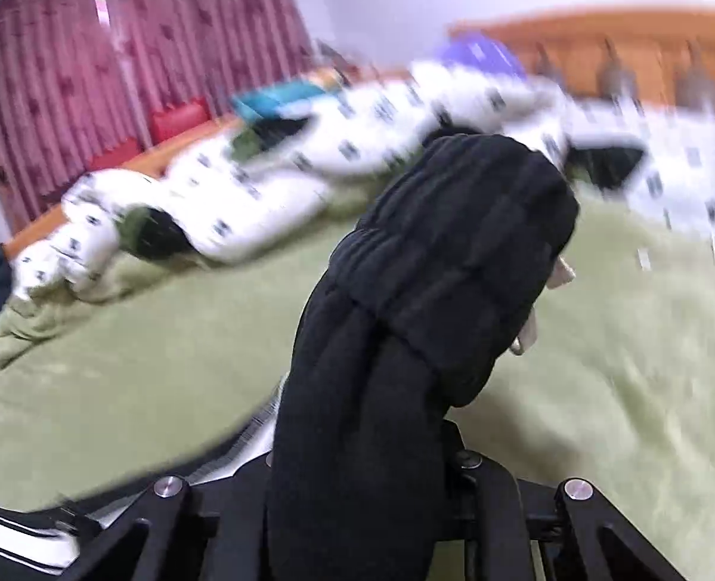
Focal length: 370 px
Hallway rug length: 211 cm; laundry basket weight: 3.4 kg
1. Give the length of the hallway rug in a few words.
211 cm
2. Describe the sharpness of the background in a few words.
Blurry and soft
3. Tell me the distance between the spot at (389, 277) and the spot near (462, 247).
around 18 mm
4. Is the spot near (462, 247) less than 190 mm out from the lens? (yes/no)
yes
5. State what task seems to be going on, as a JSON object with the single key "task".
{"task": "handling a piece of black fabric over a bed"}
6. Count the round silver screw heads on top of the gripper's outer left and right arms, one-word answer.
Two
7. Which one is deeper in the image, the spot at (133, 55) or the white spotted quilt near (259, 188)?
the spot at (133, 55)
